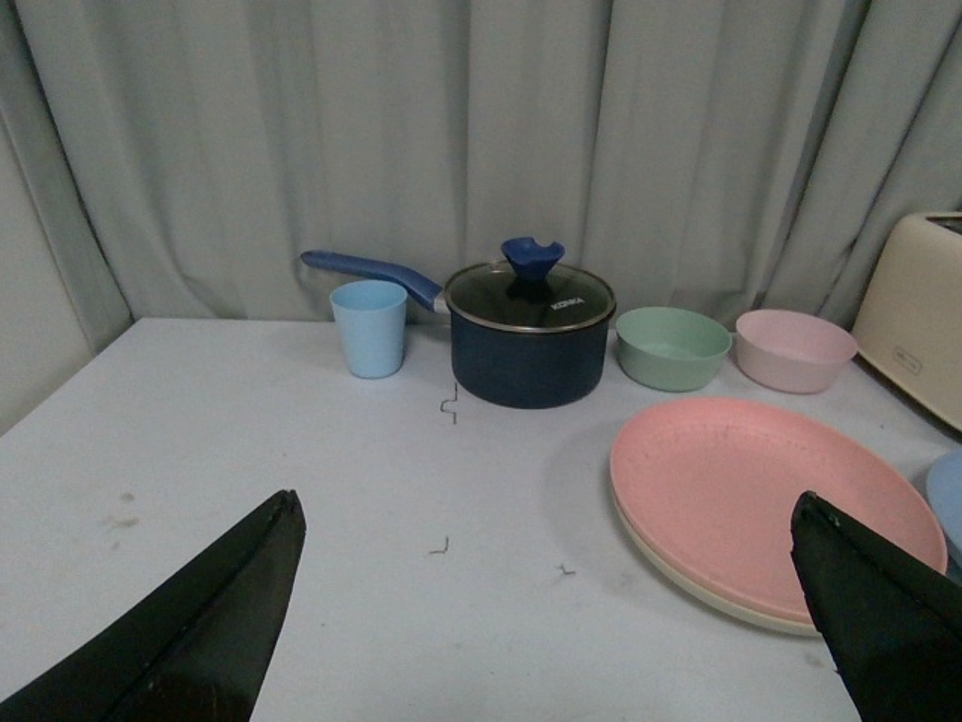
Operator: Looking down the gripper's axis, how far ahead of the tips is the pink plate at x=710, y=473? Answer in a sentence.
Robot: Counting only the direction the gripper points, the pink plate at x=710, y=473 is ahead of the jaw tips by 30.8 centimeters.
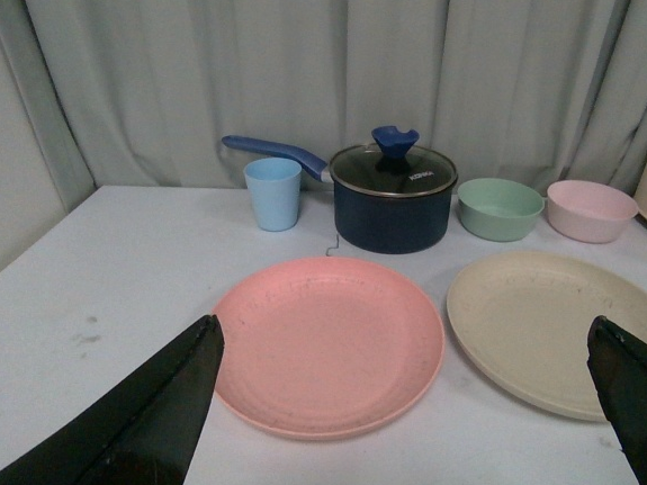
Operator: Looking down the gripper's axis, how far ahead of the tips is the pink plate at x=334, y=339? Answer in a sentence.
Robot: Counting only the direction the gripper points, the pink plate at x=334, y=339 is ahead of the jaw tips by 25.4 centimeters.
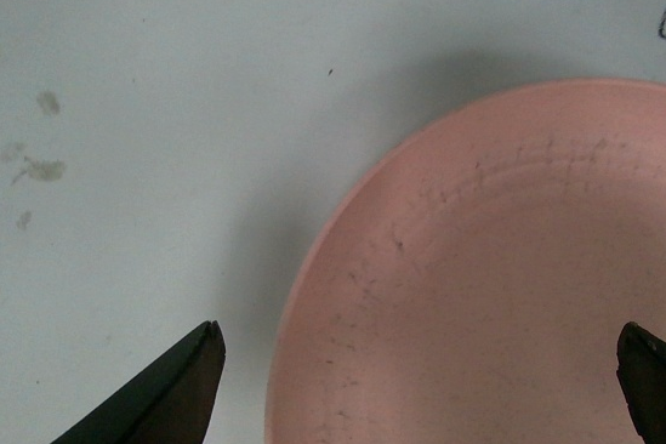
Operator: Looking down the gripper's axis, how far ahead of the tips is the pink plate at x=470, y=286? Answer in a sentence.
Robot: Counting only the direction the gripper points, the pink plate at x=470, y=286 is ahead of the jaw tips by 6.7 centimeters.
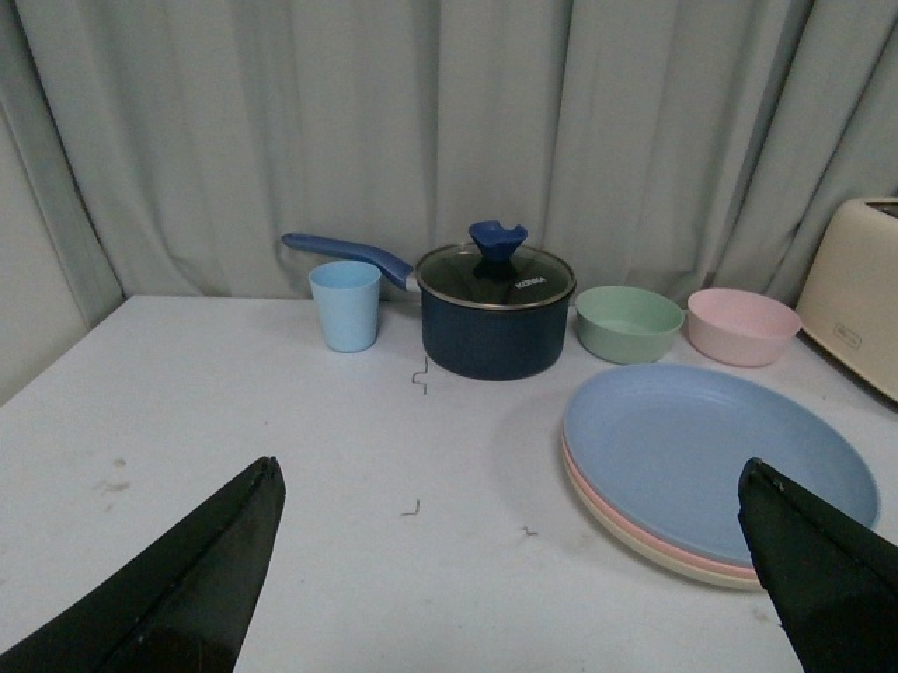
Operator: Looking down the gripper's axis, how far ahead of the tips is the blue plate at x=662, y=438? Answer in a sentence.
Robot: Counting only the direction the gripper points, the blue plate at x=662, y=438 is ahead of the jaw tips by 30.9 centimeters.
